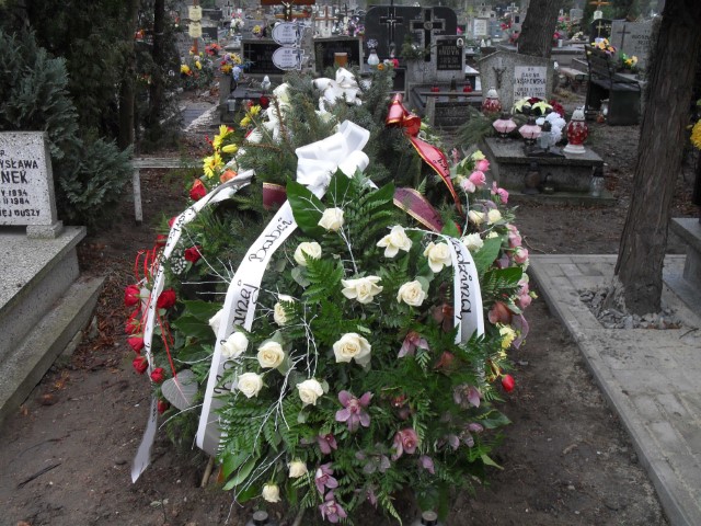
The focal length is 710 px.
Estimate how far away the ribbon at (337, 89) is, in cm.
288.0
